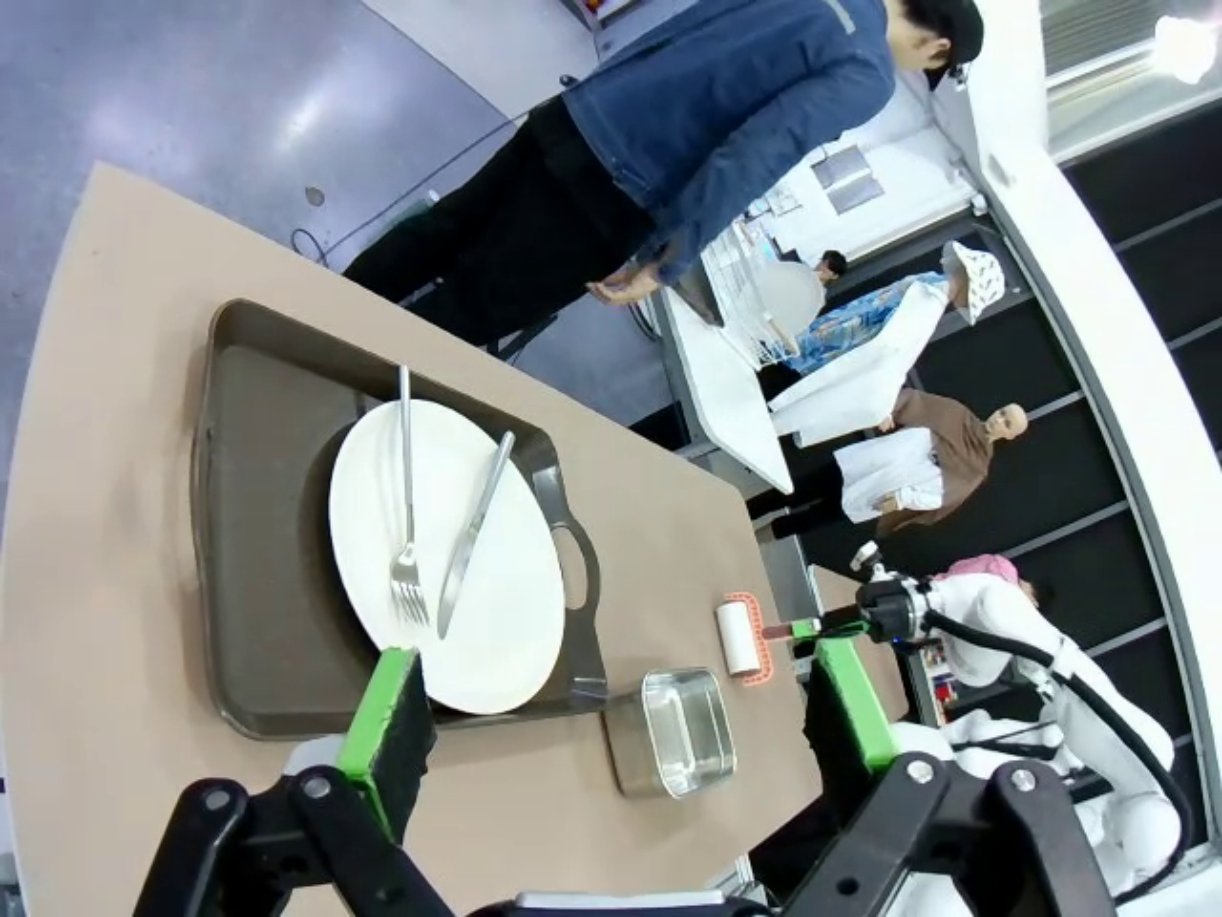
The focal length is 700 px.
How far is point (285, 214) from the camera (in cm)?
166.9
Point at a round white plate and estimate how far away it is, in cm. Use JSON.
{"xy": [493, 660], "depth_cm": 52.2}
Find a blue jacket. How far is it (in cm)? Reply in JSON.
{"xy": [715, 104], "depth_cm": 96.2}
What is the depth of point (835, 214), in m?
4.329
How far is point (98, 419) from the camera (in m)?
0.320
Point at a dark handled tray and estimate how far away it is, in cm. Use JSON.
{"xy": [287, 386], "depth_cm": 45.8}
